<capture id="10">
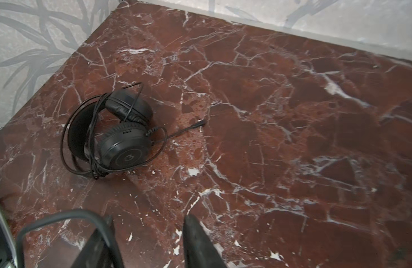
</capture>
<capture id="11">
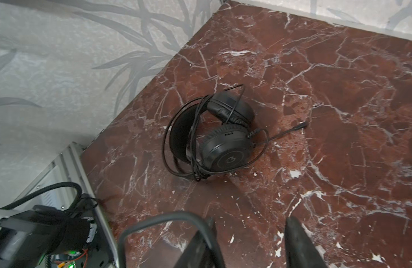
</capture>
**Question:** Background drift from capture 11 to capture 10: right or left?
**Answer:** left

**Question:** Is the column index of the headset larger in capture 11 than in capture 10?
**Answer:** yes

